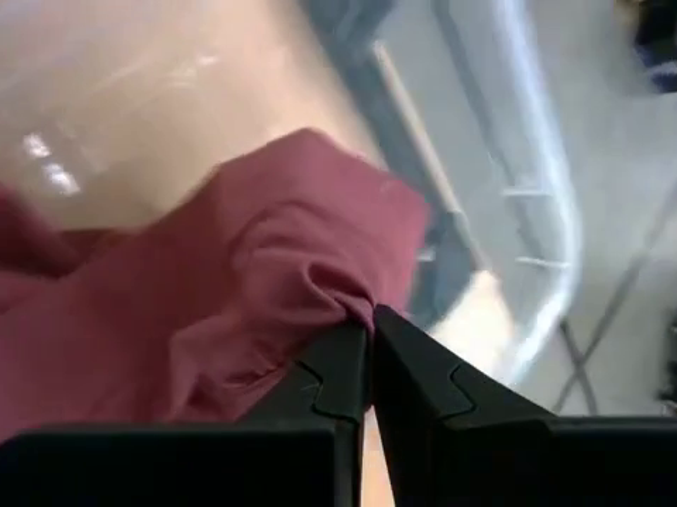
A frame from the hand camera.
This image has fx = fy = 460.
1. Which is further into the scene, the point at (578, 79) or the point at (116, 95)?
point at (578, 79)
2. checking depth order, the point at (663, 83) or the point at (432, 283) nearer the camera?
point at (432, 283)
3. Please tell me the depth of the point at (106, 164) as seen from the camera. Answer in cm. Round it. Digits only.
22
